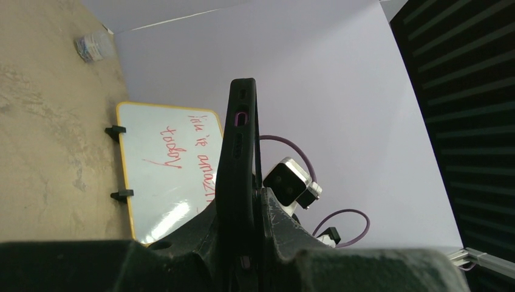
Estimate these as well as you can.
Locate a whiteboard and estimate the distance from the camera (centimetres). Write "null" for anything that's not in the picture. (164, 170), 61 cm
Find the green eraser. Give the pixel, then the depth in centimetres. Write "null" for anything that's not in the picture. null
